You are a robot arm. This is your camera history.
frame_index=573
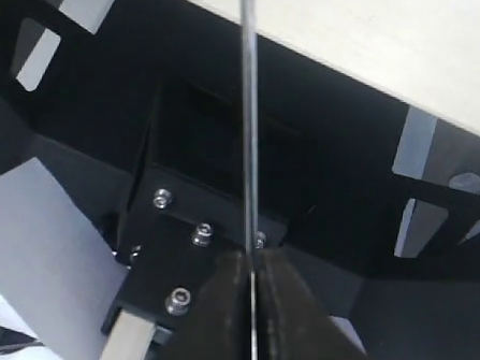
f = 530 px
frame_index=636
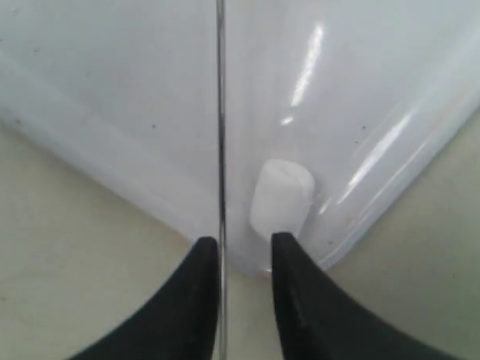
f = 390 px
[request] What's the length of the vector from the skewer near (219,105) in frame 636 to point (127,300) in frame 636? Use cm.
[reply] 8.9
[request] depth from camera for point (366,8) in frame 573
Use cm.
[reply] 21.9
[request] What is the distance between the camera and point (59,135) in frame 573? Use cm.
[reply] 37.4
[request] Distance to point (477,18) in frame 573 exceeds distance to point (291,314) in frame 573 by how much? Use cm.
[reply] 12.6
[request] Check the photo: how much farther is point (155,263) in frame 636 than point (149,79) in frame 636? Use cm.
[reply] 2.5
